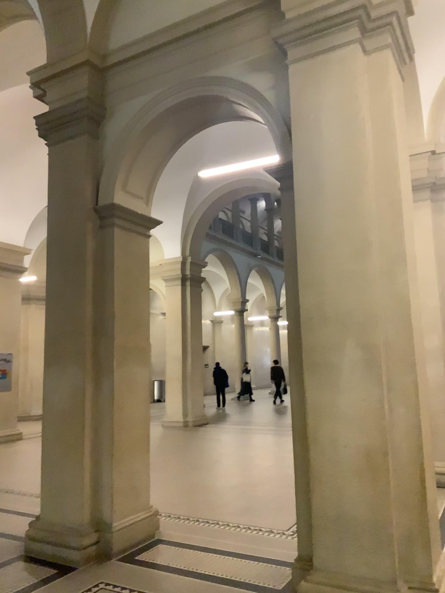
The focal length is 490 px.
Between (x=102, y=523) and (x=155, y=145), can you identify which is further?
(x=155, y=145)

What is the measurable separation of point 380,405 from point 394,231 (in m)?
1.21

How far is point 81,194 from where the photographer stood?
191 inches

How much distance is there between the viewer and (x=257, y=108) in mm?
4148

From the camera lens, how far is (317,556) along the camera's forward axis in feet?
10.9

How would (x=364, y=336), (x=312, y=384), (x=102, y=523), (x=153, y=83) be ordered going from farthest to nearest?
1. (x=153, y=83)
2. (x=102, y=523)
3. (x=312, y=384)
4. (x=364, y=336)

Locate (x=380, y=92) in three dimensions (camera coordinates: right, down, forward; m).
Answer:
(1.16, -1.45, 3.62)

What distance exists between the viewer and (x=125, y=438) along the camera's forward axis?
4.62 metres

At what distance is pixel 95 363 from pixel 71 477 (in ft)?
3.35

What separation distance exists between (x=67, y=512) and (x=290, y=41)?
14.3 feet

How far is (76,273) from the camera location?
478cm

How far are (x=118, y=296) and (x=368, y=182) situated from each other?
2.58 m

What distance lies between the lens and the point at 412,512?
10.4 ft

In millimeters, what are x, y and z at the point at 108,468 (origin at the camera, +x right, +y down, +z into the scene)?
(-1022, 1615, 4492)

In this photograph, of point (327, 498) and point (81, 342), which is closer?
point (327, 498)

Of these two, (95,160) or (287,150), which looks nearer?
(287,150)

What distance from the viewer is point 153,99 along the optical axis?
4629 mm

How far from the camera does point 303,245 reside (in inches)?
141

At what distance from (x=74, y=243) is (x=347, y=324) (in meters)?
2.82

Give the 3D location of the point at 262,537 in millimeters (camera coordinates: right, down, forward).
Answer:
(360, 2209, 4418)

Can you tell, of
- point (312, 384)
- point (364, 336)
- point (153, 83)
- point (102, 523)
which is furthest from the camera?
point (153, 83)

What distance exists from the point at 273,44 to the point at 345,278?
2018mm

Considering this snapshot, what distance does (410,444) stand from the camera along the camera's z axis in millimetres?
3240
